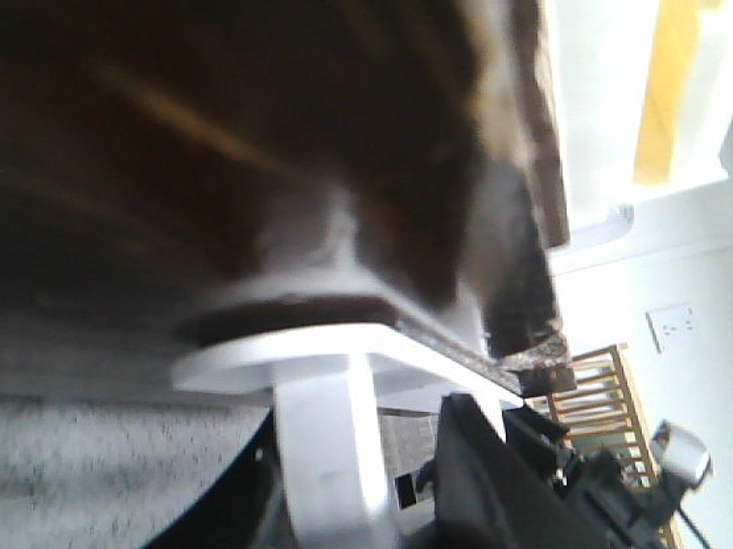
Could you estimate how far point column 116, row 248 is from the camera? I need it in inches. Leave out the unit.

2.5

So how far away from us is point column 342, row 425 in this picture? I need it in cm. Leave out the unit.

9.2

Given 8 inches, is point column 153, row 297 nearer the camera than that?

Yes

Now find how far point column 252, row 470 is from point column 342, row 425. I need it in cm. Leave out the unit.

1.4

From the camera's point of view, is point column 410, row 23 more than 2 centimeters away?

Yes

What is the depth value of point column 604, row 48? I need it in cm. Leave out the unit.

17.9

